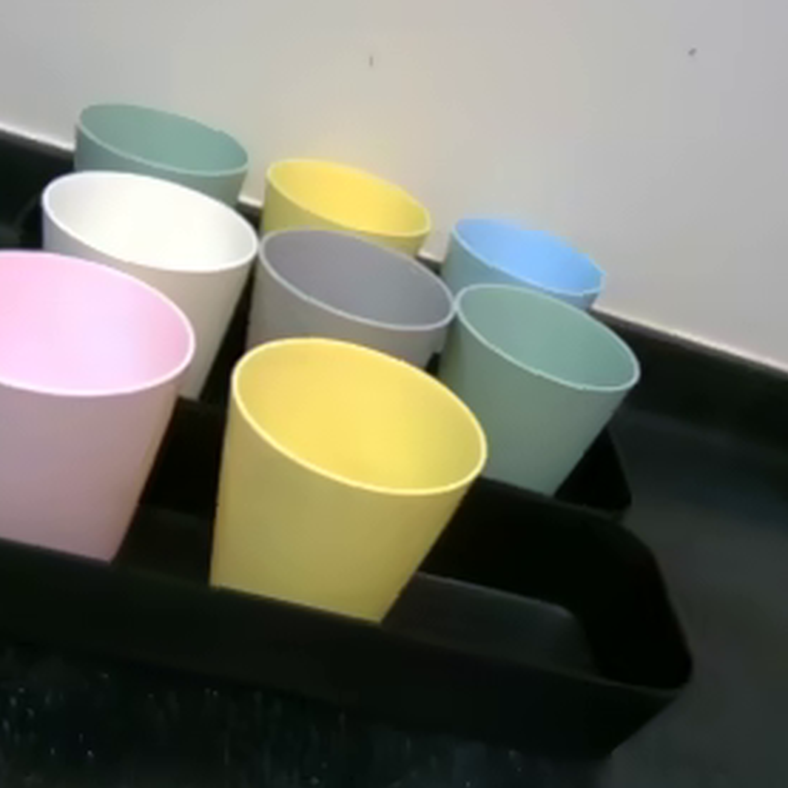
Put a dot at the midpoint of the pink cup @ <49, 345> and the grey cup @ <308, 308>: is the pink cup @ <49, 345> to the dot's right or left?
left
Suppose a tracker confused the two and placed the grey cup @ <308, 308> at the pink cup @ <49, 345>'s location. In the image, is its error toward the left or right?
left
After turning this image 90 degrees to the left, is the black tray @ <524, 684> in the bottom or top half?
top
